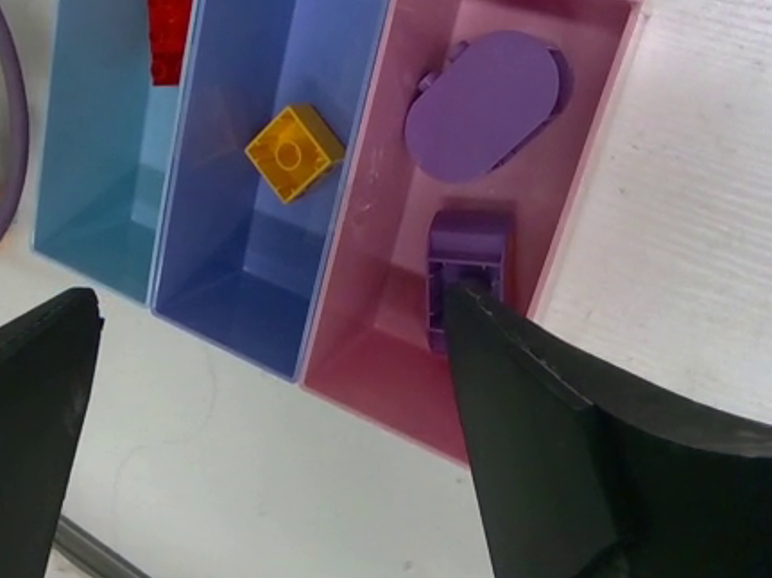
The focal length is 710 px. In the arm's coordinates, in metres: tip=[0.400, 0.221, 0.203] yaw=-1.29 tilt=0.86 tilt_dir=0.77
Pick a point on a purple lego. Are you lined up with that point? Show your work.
Purple lego: at (466, 260)
Where the gripper would land, going straight down: (478, 200)
Offset right in the picture: about 0.002 m
Offset up in the picture: about -0.020 m
Picture right, in the arm's axes = (cos(yaw), sin(yaw)) = (cos(-1.29), sin(-1.29)) = (0.277, -0.961)
Picture up, in the arm's axes = (-sin(yaw), cos(yaw)) = (0.961, 0.277)
Move = offset right * picture right + offset up * picture up = 0.002 * (0.277, -0.961) + (-0.020) * (0.961, 0.277) = (-0.019, -0.007) m
Target = tip + move = (0.400, 0.221) + (-0.019, -0.007) = (0.381, 0.214) m
Distance to move = sqrt((-0.019)^2 + (-0.007)^2) = 0.02025 m
Lined up (within 0.02 m)? 0.02025 >= 0.02, so no
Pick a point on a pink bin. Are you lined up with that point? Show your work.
Pink bin: at (579, 113)
Where the gripper would land, going straight down: (478, 200)
Offset right in the picture: about 0.039 m
Offset up in the picture: about 0.037 m
Picture right, in the arm's axes = (cos(yaw), sin(yaw)) = (cos(-1.29), sin(-1.29)) = (0.277, -0.961)
Picture up, in the arm's axes = (-sin(yaw), cos(yaw)) = (0.961, 0.277)
Move = offset right * picture right + offset up * picture up = 0.039 * (0.277, -0.961) + 0.037 * (0.961, 0.277) = (0.046, -0.027) m
Target = tip + move = (0.400, 0.221) + (0.046, -0.027) = (0.446, 0.194) m
Distance to move = sqrt(0.046^2 + (-0.027)^2) = 0.053 m
Lined up (within 0.02 m)? 0.053 >= 0.02, so no
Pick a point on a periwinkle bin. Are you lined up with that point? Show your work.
Periwinkle bin: at (257, 256)
Where the gripper would land, going straight down: (478, 200)
Offset right in the picture: about -0.110 m
Offset up in the picture: about -0.034 m
Picture right, in the arm's axes = (cos(yaw), sin(yaw)) = (cos(-1.29), sin(-1.29)) = (0.277, -0.961)
Picture up, in the arm's axes = (-sin(yaw), cos(yaw)) = (0.961, 0.277)
Move = offset right * picture right + offset up * picture up = -0.110 * (0.277, -0.961) + (-0.034) * (0.961, 0.277) = (-0.063, 0.096) m
Target = tip + move = (0.400, 0.221) + (-0.063, 0.096) = (0.337, 0.317) m
Distance to move = sqrt((-0.063)^2 + 0.096^2) = 0.115 m
Lined up (within 0.02 m)? 0.115 >= 0.02, so no
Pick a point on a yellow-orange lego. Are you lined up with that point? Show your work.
Yellow-orange lego: at (294, 154)
Where the gripper would land, going straight down: (478, 200)
Offset right in the picture: about -0.076 m
Offset up in the picture: about 0.019 m
Picture right, in the arm's axes = (cos(yaw), sin(yaw)) = (cos(-1.29), sin(-1.29)) = (0.277, -0.961)
Picture up, in the arm's axes = (-sin(yaw), cos(yaw)) = (0.961, 0.277)
Move = offset right * picture right + offset up * picture up = -0.076 * (0.277, -0.961) + 0.019 * (0.961, 0.277) = (-0.003, 0.078) m
Target = tip + move = (0.400, 0.221) + (-0.003, 0.078) = (0.397, 0.299) m
Distance to move = sqrt((-0.003)^2 + 0.078^2) = 0.078 m
Lined up (within 0.02 m)? 0.078 >= 0.02, so no
